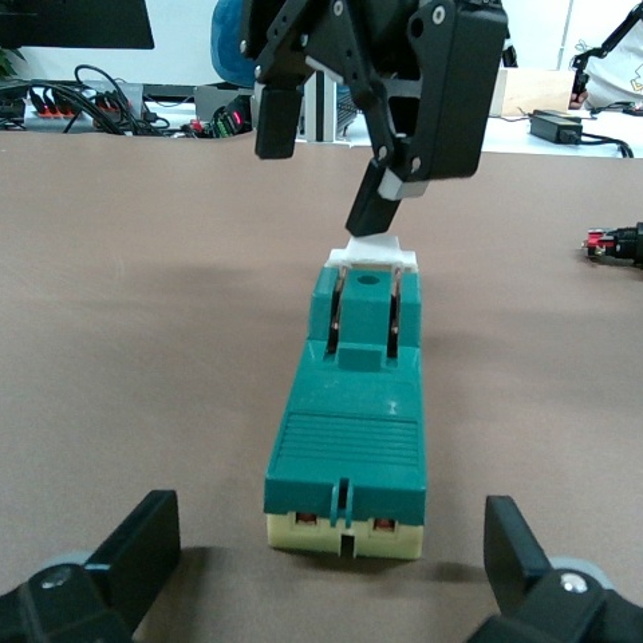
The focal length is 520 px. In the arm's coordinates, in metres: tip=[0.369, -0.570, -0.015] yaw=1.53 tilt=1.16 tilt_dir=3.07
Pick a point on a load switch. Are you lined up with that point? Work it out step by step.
Load switch: pixel (347, 429)
Spot straight below the gripper: (331, 523)
Error right in the picture ≈ 0.004 m
Error up in the picture ≈ 0.003 m
Picture right, in the arm's axes = (cos(yaw), sin(yaw)) = (cos(1.53), sin(1.53)) = (0.041, 0.999)
Picture up, in the arm's axes = (-sin(yaw), cos(yaw)) = (-0.999, 0.041)
Move = error right × picture right + error up × picture up = 0.004 × (0.041, 0.999) + 0.003 × (-0.999, 0.041) = (-0.003, 0.004) m
Target = tip + move = (0.369, -0.570) + (-0.003, 0.004) = (0.366, -0.566) m
Distance to move = √((-0.003)² + 0.004²) = 0.005 m
Lined up (within 0.02 m)? 0.005 < 0.02, so yes
